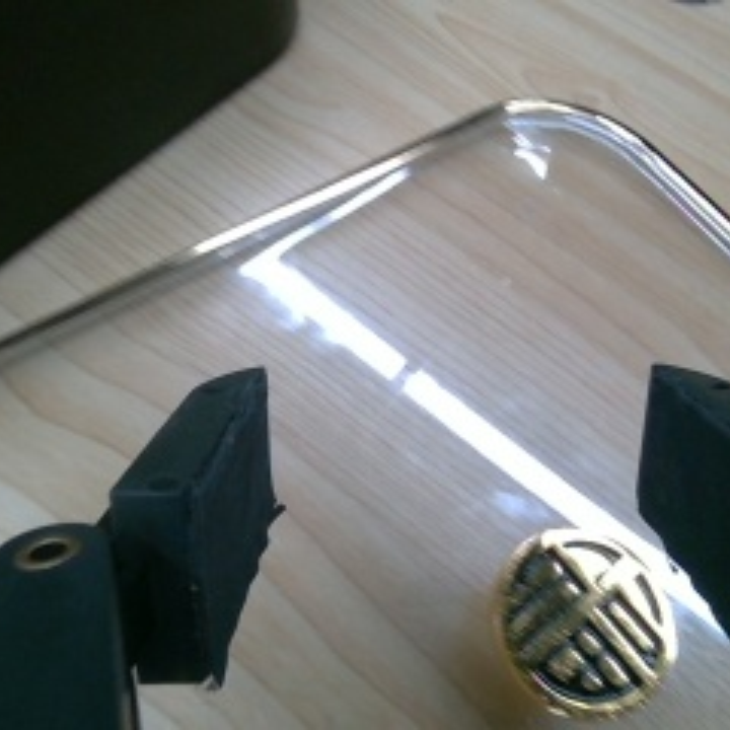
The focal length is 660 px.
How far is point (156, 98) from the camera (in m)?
0.181
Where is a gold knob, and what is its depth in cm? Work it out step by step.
Pixel: (585, 622)
Edges: (500, 623), (673, 623)
Size in the image = 673 − 500 = 173 px
Actual size ≈ 3.2 cm
Distance = focal length × actual size / size in the image = 660 × 3.2 / 173 = 12.2 cm
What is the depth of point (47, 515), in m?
0.144
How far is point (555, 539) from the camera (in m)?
0.123
